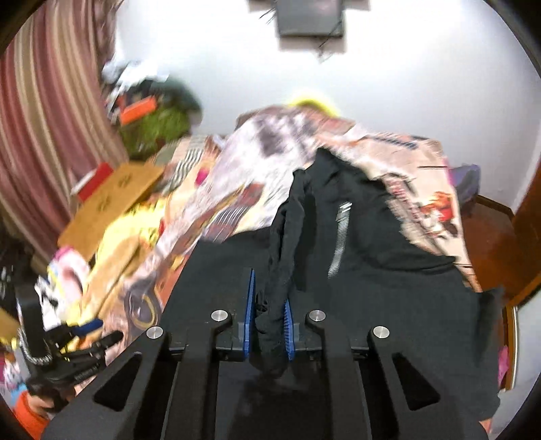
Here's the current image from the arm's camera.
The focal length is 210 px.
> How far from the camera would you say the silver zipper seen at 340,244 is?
Around 0.298 m.
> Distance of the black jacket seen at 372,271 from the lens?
Around 0.258 m.
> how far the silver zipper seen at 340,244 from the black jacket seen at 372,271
Around 0.065 m.
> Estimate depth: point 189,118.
Around 1.543 m.
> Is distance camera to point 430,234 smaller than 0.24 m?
No.
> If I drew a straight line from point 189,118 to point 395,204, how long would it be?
Around 1.709 m.
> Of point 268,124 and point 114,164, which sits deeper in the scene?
Point 114,164.
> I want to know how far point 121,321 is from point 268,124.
Around 0.656 m.
